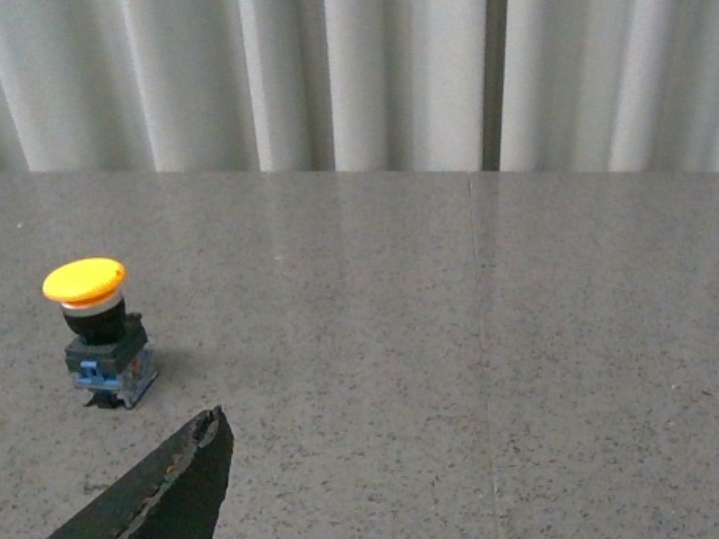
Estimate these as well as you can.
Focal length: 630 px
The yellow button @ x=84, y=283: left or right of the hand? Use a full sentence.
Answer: With the gripper as reference, the yellow button @ x=84, y=283 sits to the left.
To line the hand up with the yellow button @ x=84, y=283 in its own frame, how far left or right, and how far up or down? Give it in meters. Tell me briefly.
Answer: You'd move 0.178 m to the left and 0.090 m down.
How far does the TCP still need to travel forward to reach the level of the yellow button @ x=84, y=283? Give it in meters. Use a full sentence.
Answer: The fingertips would come level with the yellow button @ x=84, y=283 after a forward move of 0.200 m.
